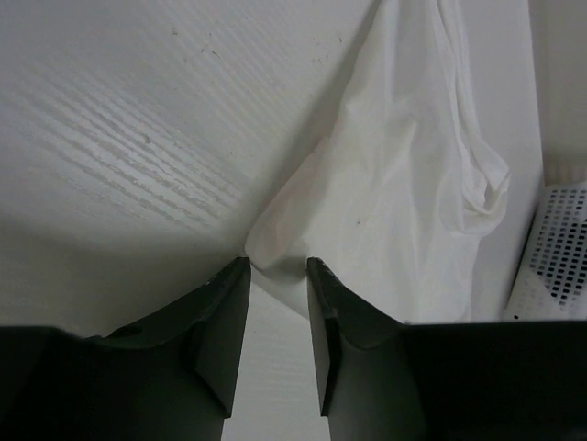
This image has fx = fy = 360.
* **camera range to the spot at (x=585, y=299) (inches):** 21.2
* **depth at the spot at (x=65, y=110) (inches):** 3.8
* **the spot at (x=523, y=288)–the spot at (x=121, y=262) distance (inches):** 26.8
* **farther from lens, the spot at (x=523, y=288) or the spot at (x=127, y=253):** spot at (x=523, y=288)
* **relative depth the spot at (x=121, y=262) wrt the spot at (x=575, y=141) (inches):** -18.2
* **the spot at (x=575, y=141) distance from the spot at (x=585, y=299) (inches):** 10.0
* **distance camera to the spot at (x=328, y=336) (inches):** 3.0
